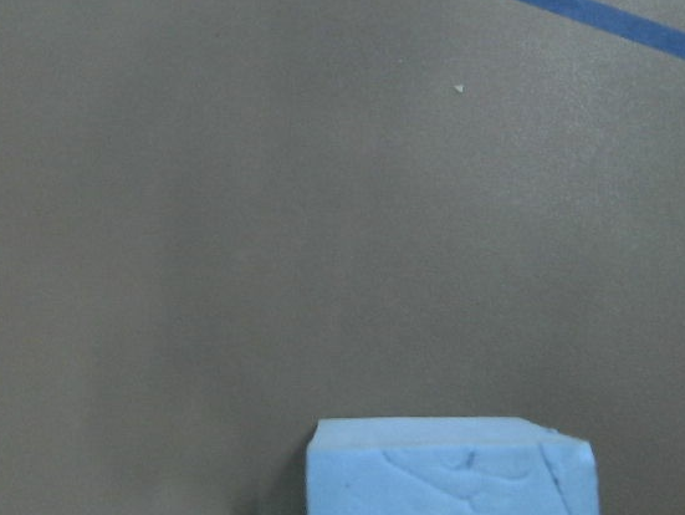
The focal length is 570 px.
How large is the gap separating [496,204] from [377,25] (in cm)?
7.6

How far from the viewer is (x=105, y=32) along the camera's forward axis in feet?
0.657

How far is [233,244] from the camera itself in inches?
7.40

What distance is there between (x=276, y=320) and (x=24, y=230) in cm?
8.8

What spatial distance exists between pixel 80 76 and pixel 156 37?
0.029m

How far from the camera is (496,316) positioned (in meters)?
0.183

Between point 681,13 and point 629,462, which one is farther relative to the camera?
point 681,13

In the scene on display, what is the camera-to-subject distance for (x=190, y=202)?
0.625ft

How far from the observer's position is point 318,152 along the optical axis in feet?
0.631

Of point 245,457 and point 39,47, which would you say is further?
point 39,47

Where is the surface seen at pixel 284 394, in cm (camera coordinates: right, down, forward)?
(-1.8, 4.3, 18.0)

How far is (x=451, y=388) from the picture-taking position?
0.180 metres

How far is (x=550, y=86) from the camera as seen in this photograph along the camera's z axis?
19.4cm

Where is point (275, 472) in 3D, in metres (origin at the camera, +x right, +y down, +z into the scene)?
(-0.020, 0.065, 0.177)

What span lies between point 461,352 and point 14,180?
157 mm

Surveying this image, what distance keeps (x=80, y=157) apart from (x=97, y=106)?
19mm

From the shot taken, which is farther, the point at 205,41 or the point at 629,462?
the point at 205,41

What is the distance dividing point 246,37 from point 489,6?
0.282ft

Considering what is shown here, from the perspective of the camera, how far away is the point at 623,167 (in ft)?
0.622

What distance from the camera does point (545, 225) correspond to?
0.614 feet

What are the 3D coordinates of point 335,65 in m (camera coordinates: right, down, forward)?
(-0.003, -0.066, 0.197)
